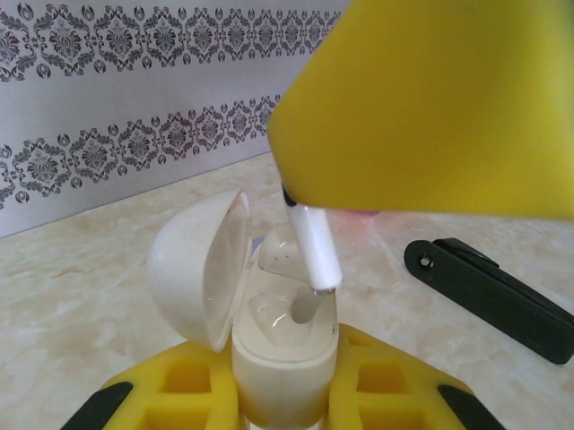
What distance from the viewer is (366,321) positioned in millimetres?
322

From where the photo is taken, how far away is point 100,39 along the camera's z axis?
406mm

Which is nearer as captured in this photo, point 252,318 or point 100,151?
point 252,318

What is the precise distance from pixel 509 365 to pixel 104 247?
0.415 m

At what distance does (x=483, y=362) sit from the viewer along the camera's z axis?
11.28 inches

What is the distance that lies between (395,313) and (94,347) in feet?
0.866

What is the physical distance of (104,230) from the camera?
0.429m

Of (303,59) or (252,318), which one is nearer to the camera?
(252,318)

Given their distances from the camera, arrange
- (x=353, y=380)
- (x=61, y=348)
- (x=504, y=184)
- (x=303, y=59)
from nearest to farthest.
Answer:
(x=504, y=184) < (x=353, y=380) < (x=61, y=348) < (x=303, y=59)

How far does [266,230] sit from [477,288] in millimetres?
238

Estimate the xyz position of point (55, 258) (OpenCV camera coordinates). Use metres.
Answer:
(-0.246, 0.044, 0.381)

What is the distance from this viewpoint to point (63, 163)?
1.401ft

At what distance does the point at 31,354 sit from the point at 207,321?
0.301 meters

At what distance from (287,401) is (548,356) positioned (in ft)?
1.067

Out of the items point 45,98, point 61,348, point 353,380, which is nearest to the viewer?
point 353,380

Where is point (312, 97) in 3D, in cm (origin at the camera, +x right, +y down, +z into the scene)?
(0.4, -1.5, 4.5)

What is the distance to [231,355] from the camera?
2.59 inches

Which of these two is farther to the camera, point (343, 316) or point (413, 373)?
point (343, 316)

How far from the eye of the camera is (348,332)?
80mm

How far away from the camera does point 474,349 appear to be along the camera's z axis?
11.68 inches

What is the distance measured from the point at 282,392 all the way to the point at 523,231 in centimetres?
51.2

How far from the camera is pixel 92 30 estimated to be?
1.303ft

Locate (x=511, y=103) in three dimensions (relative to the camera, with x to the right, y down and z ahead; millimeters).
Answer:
(20, -10, 30)
